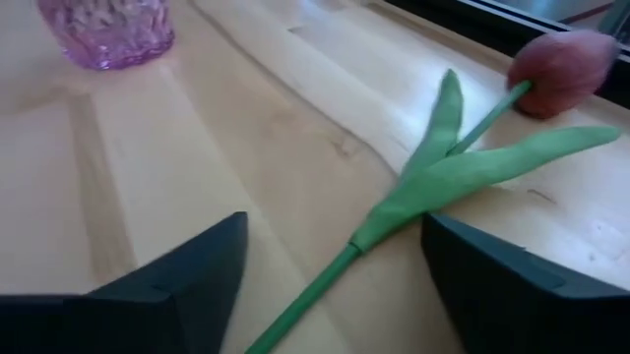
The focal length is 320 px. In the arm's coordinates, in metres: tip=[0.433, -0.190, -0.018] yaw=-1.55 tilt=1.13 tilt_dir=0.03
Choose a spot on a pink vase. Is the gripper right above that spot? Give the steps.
Pink vase: pixel (112, 32)
Where the gripper would land: (344, 228)
Offset right in the image ≈ -0.125 m
Offset up in the image ≈ 0.122 m
Image right, in the arm's axes = (cos(yaw), sin(yaw)) = (cos(-1.55), sin(-1.55)) = (0.021, -1.000)
Image up, in the arm's axes = (-sin(yaw), cos(yaw)) = (1.000, 0.021)
Move = offset right · image right + offset up · image up = -0.125 · (0.021, -1.000) + 0.122 · (1.000, 0.021) = (0.119, 0.128) m
Goal = tip + move = (0.433, -0.190) + (0.119, 0.128) = (0.552, -0.062) m
Length of the move = √(0.119² + 0.128²) = 0.175 m
Lined up (within 0.02 m)? 0.175 ≥ 0.02, so no
